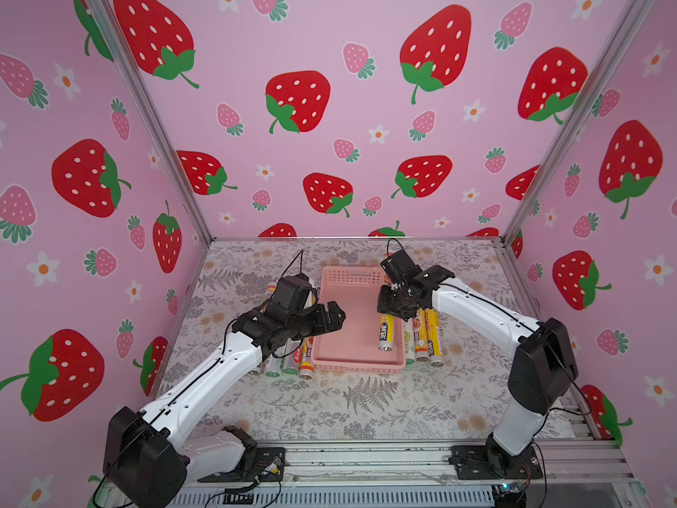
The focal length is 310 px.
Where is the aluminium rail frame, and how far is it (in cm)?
(309, 464), 76.7 cm
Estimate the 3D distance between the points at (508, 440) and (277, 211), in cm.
97.1
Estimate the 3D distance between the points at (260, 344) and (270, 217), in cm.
75.2
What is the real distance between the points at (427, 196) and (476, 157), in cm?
19.8
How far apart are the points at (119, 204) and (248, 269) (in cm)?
44.9
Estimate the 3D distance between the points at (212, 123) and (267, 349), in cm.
72.4
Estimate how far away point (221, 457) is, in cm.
58.1
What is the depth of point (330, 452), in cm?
78.4
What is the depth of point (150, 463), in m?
0.382
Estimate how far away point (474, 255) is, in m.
1.187
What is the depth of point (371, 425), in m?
0.816
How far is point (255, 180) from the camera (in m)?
1.073
